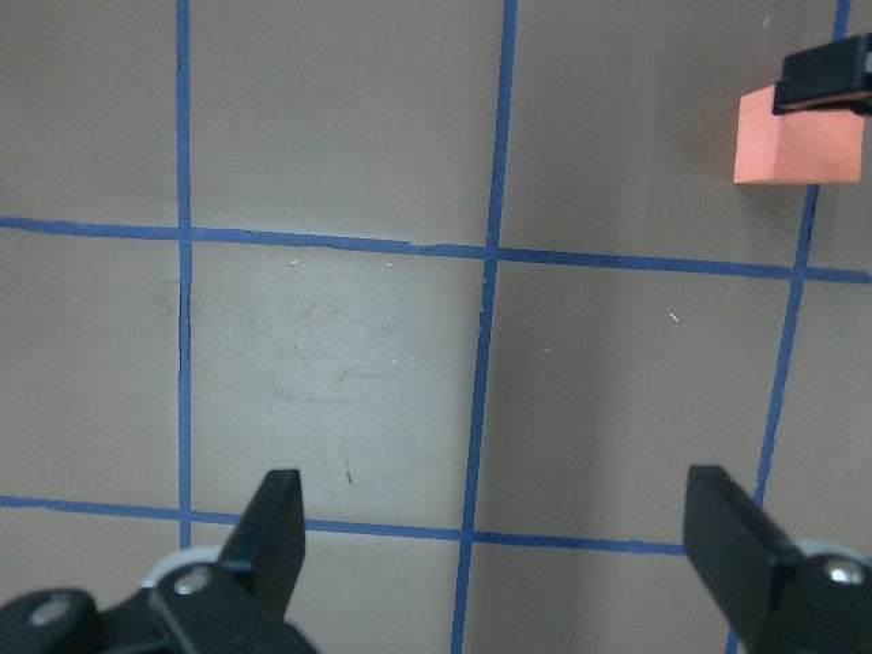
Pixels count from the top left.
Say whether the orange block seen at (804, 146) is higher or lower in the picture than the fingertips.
In the picture, the orange block seen at (804, 146) appears higher than the fingertips.
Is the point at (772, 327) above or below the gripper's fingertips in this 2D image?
In the 2D image, the point at (772, 327) is above the gripper's fingertips.
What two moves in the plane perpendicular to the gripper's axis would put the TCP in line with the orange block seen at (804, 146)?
It's 0.219 meters to the right and 0.100 meters up.
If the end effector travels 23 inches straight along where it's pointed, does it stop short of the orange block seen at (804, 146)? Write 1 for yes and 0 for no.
0
